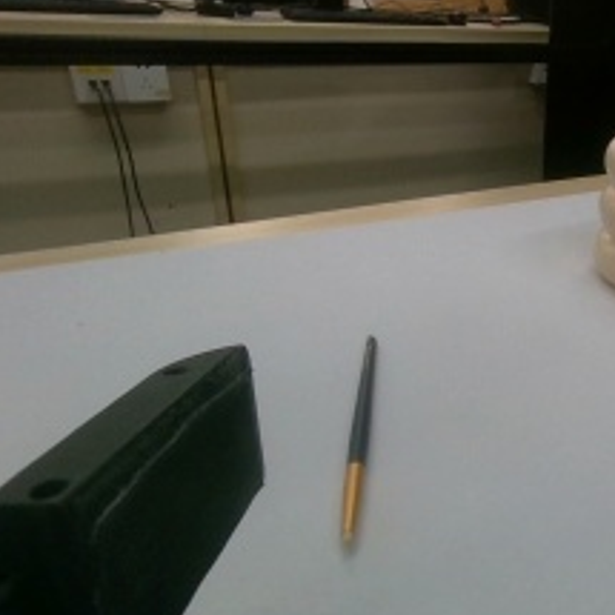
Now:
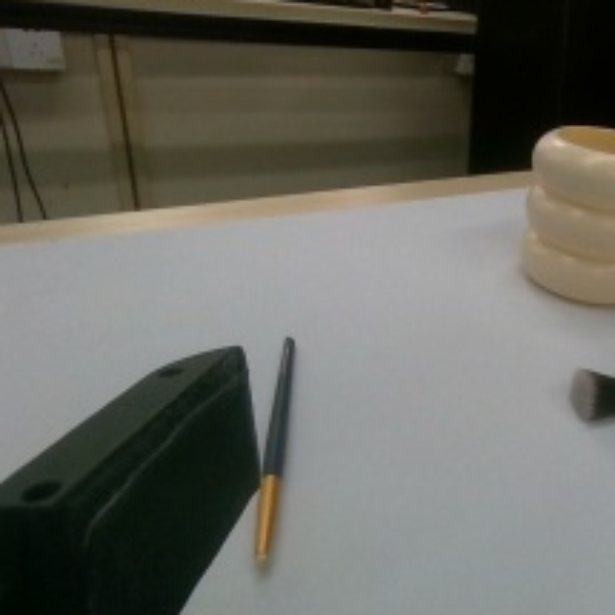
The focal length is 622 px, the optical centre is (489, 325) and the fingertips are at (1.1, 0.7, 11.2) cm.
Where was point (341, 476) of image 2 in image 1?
[420, 466]
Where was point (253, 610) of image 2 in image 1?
[339, 585]
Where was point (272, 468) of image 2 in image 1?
[356, 457]
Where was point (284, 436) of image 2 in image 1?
[368, 429]
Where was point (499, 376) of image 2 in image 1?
[573, 373]
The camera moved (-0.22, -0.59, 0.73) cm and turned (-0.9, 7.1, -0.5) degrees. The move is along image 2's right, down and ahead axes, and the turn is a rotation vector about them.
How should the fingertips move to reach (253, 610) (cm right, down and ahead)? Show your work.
Same point in image 1: (339, 585)
Lens distortion: small
Without the rotation = (339, 585) rotated by (0.9, -7.1, 0.5) degrees = (253, 582)
Shift in y = 582 − 610 = -28 px
Pixels from centre = 582 − 325 = 257 px
Depth = (focal length × move down − pixels from centre × move ahead) / shift = (622 × (-0.59) − 257 × 0.73) / (-28) = (-366.98 − 187.61) / (-28) = -554.59 / (-28) = 19.8 cm
Right of the camera ≈ -7.6 cm
Down from the camera ≈ 9.2 cm
From the fingertips = (right, down, depth) − fingertips = (-7.6, 9.2, 19.8) − (1.1, 0.7, 11.2) = (-8.7, 8.5, 8.6) cm
Would the fingertips close on that exact spot? no
